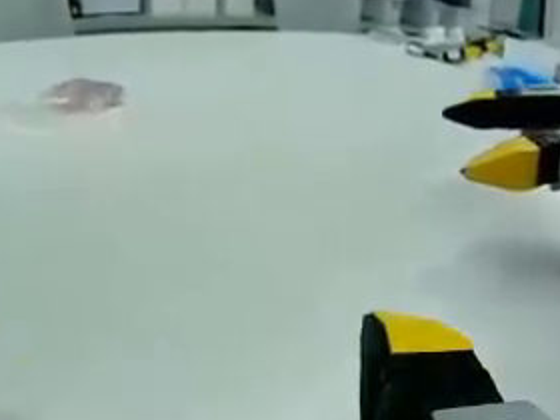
deeper of pixel (307, 205) and pixel (125, 259)	pixel (307, 205)
pixel (485, 343) or pixel (221, 393) farther away	pixel (485, 343)
pixel (517, 207) camera range	33.3 centimetres
pixel (475, 111) range from camera	30.0 centimetres
